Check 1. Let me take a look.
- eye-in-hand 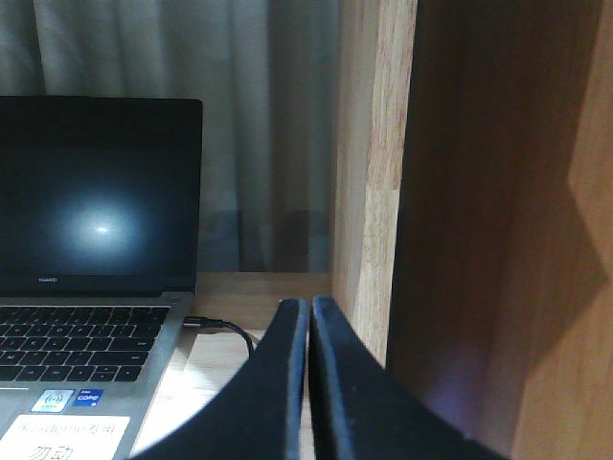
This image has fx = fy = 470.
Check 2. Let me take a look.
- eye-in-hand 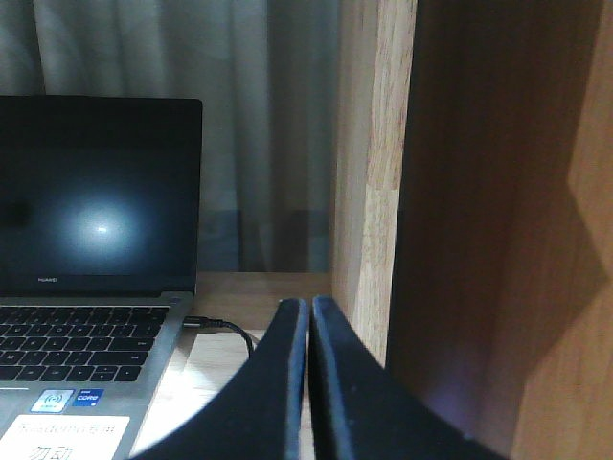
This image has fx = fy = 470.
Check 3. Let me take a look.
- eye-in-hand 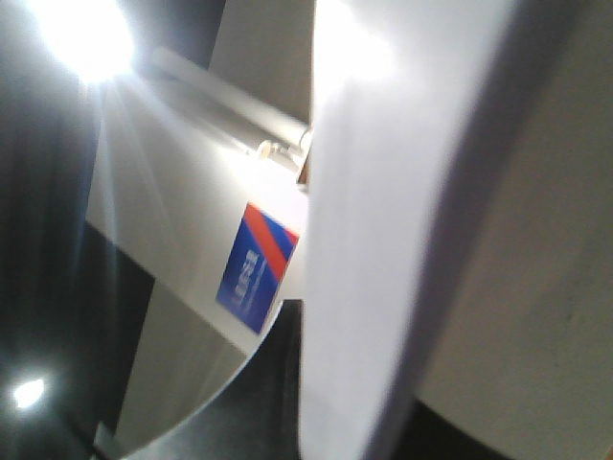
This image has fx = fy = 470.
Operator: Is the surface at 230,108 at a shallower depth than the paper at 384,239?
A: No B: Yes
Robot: A
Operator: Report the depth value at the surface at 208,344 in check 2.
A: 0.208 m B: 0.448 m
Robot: B
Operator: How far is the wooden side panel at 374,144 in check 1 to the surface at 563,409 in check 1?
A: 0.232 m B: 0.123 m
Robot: A
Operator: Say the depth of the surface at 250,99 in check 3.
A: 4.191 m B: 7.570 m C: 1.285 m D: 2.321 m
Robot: D
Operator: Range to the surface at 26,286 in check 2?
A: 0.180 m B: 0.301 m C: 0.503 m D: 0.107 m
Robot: C
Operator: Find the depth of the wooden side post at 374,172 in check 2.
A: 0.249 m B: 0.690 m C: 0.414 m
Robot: A
